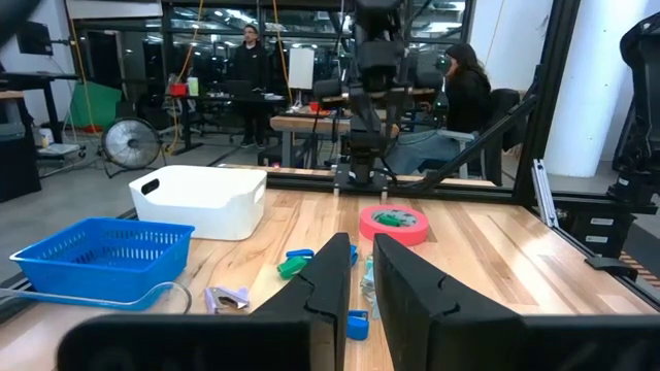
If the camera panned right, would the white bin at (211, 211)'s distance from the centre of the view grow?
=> Yes
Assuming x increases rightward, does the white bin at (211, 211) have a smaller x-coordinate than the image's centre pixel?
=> Yes
